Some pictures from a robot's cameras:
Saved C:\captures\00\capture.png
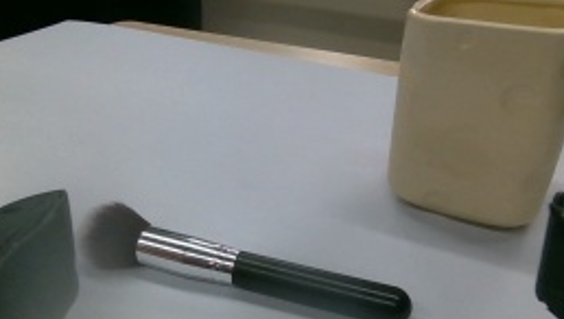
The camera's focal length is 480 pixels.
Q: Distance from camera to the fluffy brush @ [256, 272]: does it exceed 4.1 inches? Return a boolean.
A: true
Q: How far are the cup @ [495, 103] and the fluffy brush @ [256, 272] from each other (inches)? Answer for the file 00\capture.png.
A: about 5.3 inches
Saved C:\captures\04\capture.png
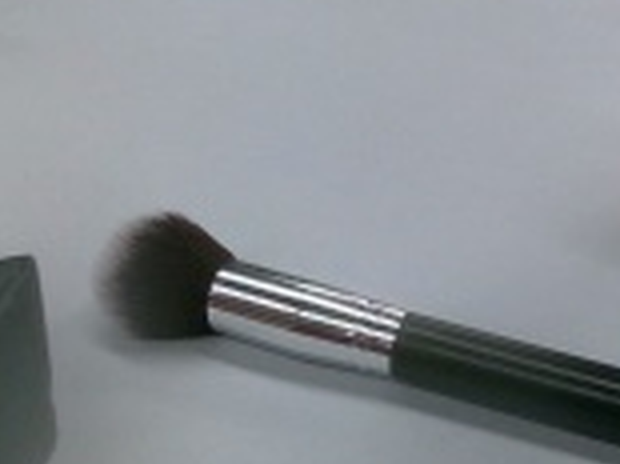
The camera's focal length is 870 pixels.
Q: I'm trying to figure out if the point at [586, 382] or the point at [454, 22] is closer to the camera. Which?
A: the point at [586, 382]
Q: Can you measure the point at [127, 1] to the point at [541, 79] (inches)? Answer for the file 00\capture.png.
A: about 53.1 inches
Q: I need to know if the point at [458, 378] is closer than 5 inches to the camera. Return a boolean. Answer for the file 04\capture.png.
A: false
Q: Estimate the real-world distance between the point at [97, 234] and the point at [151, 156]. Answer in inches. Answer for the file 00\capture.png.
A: about 4.4 inches
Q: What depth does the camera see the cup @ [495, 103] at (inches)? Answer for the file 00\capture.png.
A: about 8.8 inches
